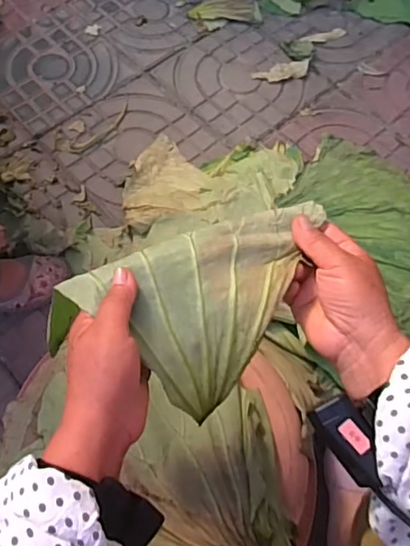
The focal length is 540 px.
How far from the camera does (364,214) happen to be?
3.604 feet

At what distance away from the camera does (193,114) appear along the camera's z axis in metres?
1.202

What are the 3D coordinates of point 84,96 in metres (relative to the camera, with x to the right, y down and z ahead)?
(-0.276, -0.406, 1.191)

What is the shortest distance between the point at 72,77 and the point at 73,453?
104.5cm

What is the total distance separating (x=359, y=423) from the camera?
447mm

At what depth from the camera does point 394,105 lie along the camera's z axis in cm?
130.3

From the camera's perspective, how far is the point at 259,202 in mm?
1023

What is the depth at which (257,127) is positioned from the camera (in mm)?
1204

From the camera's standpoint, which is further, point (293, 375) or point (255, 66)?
point (255, 66)

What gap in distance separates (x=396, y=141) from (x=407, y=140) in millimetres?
25

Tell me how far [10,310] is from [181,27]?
83.0 centimetres

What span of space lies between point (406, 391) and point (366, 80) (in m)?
1.072

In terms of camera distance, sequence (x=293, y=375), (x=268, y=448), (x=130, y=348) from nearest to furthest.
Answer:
(x=130, y=348), (x=268, y=448), (x=293, y=375)

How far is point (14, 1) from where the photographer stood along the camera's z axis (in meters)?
1.299

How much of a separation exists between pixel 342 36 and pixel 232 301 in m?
1.127

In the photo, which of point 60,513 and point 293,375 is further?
point 293,375

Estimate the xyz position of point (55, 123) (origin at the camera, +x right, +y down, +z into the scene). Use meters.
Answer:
(-0.329, -0.331, 1.148)

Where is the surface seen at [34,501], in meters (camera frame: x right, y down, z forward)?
(-0.110, 0.146, 0.352)

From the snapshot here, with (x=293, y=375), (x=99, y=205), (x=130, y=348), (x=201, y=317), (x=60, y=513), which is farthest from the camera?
(x=99, y=205)

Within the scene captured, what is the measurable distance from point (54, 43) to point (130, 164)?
1.376 feet

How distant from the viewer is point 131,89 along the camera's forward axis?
1207 mm

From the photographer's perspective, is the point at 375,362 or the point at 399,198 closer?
the point at 375,362

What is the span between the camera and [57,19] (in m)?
1.292
